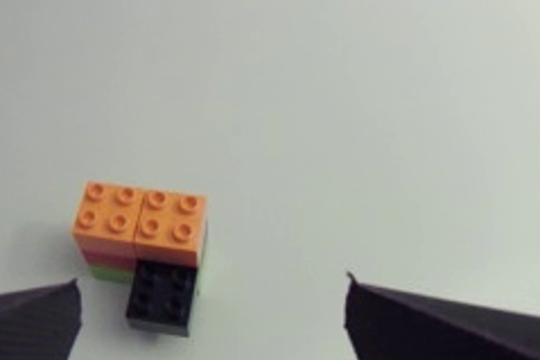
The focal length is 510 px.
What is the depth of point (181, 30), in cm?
41.6
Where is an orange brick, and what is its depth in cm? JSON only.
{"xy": [175, 211], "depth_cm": 25.3}
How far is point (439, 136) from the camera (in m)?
0.35
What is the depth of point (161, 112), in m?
0.36
